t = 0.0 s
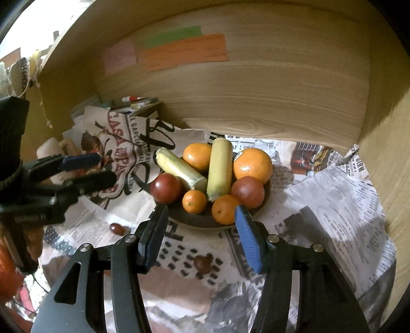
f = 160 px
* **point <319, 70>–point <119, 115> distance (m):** 0.422
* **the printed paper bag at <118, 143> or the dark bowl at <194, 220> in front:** dark bowl
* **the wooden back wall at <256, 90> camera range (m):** 0.278
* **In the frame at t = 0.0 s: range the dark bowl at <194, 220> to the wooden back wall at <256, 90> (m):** 0.269
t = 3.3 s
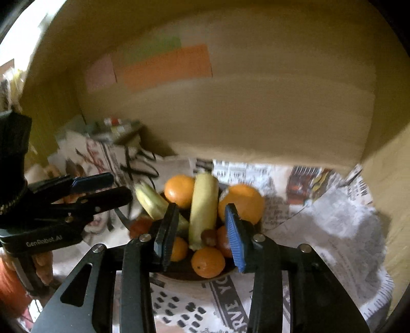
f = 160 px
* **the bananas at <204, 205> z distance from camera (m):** 0.211
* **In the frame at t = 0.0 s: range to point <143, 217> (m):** 0.240
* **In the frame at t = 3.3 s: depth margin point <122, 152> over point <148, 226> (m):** 0.097
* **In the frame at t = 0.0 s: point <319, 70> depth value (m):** 0.190
